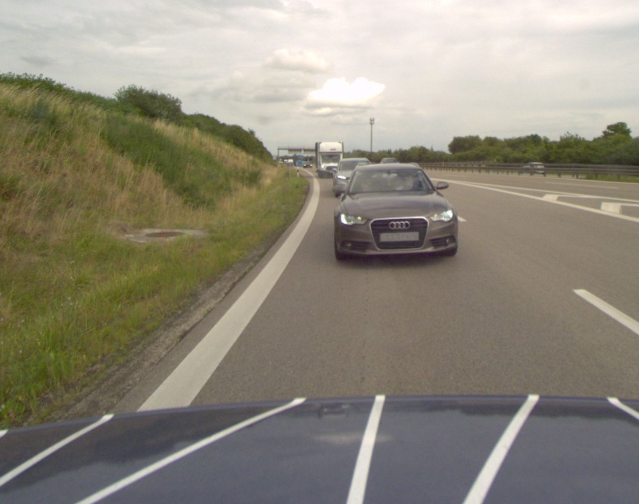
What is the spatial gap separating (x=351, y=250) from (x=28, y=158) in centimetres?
1005

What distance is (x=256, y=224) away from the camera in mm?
12331

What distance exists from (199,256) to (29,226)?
134 inches

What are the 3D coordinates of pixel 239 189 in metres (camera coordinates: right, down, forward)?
(-4.14, -3.52, 25.46)

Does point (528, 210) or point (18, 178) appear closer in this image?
point (18, 178)

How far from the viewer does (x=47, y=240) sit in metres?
9.41

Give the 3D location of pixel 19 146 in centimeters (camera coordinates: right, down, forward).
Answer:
(-751, -280, 1245)

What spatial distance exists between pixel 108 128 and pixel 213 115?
6341cm

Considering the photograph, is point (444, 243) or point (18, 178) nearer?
point (444, 243)

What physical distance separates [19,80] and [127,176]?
19497 millimetres

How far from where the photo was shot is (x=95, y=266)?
28.1ft

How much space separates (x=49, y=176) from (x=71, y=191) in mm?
1379

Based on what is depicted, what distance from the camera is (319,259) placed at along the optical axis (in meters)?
7.91

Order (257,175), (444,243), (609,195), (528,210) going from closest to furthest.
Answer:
(444,243)
(528,210)
(609,195)
(257,175)

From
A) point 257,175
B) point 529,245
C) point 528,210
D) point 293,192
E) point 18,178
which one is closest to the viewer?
point 529,245

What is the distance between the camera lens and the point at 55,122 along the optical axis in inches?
580

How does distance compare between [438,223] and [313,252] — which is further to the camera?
[313,252]

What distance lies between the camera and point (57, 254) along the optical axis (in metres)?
8.89

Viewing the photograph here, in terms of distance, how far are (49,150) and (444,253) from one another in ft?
40.1

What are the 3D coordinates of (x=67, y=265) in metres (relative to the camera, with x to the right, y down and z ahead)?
(-4.18, 0.15, 8.58)

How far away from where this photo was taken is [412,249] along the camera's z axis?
6.35 m

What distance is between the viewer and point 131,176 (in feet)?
52.0

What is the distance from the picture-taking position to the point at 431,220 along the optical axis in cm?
627
